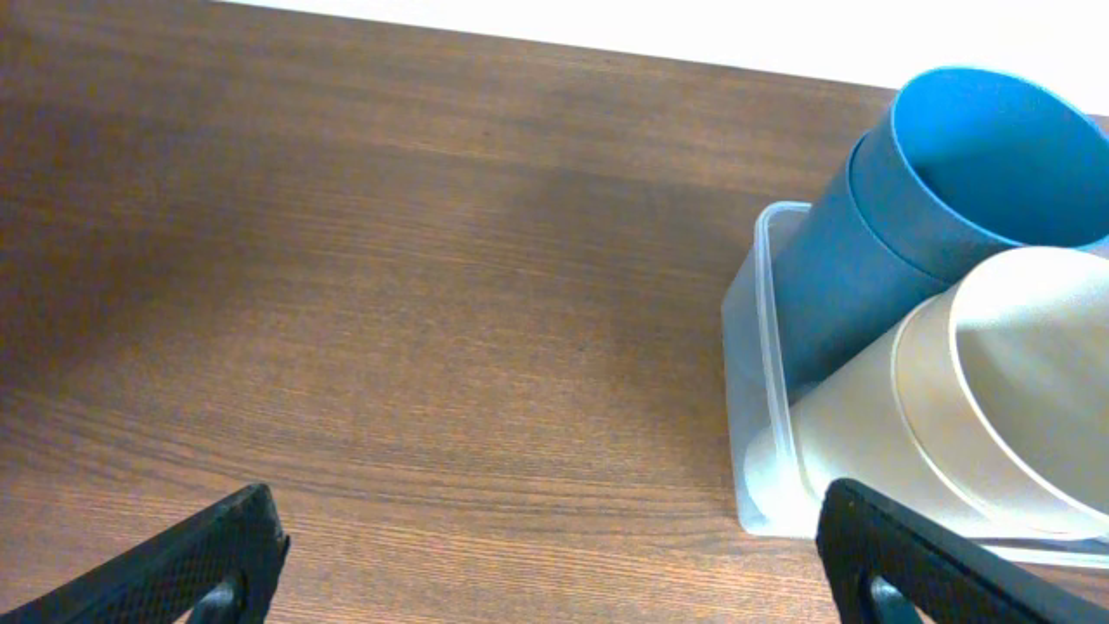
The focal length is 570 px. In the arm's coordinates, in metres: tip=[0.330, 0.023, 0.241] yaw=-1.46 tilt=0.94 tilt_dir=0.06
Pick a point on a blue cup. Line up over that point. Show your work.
Blue cup: pixel (979, 170)
Where the gripper would land: (524, 578)
Gap right in the image ≈ 0.207 m
Gap up in the image ≈ 0.169 m
Image right, in the arm's axes = (cos(yaw), sin(yaw)) = (cos(-1.46), sin(-1.46)) = (0.111, -0.994)
Image up, in the arm's axes = (-sin(yaw), cos(yaw)) = (0.994, 0.111)
Move = gap right * image right + gap up * image up = 0.207 * (0.111, -0.994) + 0.169 * (0.994, 0.111) = (0.191, -0.187) m
New position = tip + move = (0.330, 0.023) + (0.191, -0.187) = (0.521, -0.164) m
Distance to move = sqrt(0.191^2 + (-0.187)^2) = 0.267 m
Lined up already (within 0.02 m)? 0.267 >= 0.02, so no
